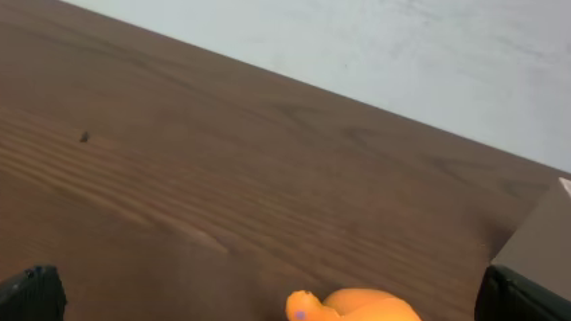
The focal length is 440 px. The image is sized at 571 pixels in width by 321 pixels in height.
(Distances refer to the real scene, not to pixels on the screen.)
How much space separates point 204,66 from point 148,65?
2.97 inches

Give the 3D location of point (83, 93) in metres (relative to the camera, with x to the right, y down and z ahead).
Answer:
(-0.207, -0.069, 0.433)

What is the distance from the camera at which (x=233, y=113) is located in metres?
0.490

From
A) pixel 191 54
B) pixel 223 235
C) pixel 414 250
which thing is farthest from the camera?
pixel 191 54

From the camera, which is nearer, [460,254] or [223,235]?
[223,235]

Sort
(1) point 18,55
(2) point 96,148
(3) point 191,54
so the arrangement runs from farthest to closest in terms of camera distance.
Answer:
(3) point 191,54
(1) point 18,55
(2) point 96,148

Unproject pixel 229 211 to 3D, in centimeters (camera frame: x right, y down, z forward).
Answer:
(-4.7, 4.2, 36.1)

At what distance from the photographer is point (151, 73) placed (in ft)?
1.672

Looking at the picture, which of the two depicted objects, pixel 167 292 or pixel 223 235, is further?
pixel 223 235

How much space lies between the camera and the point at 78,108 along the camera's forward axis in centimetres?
40.9

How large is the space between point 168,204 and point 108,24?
0.361m

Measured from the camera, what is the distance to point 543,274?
12.94 inches

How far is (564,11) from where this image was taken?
0.521 meters

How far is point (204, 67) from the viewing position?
56.1 centimetres

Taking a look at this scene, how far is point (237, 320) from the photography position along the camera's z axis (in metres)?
0.283

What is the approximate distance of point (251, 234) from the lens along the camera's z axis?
0.347 m

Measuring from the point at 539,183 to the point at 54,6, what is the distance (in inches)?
27.40

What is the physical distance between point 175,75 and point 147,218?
0.805 feet

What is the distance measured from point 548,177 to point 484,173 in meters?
0.116

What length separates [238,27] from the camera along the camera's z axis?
586 mm

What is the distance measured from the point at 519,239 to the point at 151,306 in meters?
0.296

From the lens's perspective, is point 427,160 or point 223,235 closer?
point 223,235

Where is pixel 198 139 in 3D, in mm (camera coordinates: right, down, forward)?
(-87, -21, 428)
